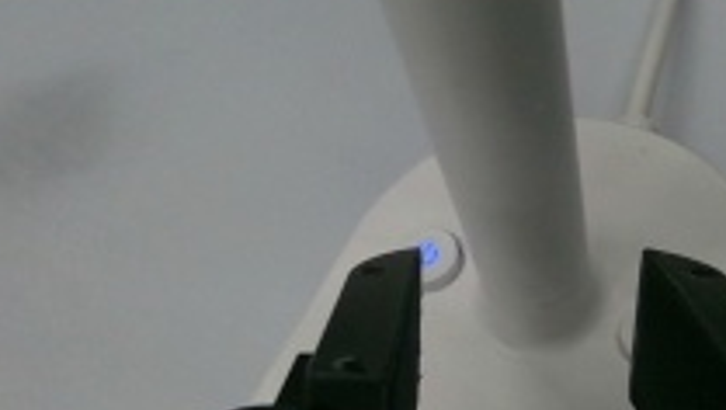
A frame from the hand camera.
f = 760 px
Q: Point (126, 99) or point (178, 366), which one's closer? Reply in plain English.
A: The closer one is point (178, 366).
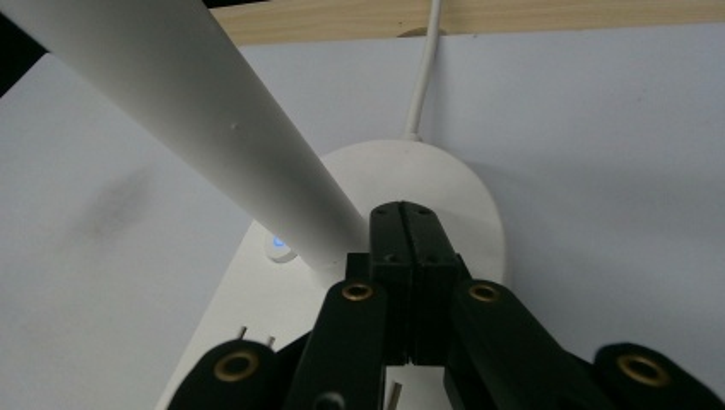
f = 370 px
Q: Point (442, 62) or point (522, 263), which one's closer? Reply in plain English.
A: The closer one is point (522, 263).
